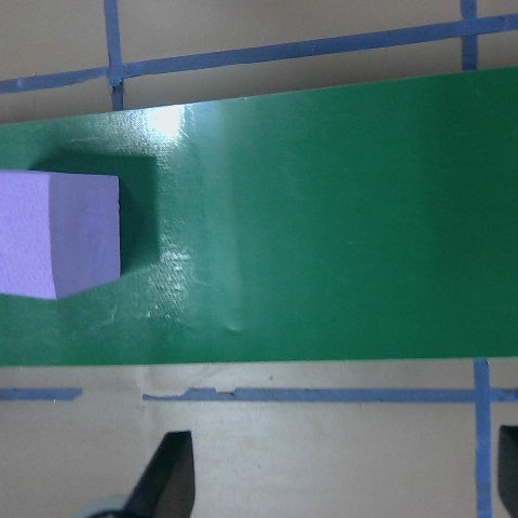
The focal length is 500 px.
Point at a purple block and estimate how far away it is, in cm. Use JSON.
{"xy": [38, 232], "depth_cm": 25.0}
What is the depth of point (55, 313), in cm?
30.9
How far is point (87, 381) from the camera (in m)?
0.39
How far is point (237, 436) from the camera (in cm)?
37.8
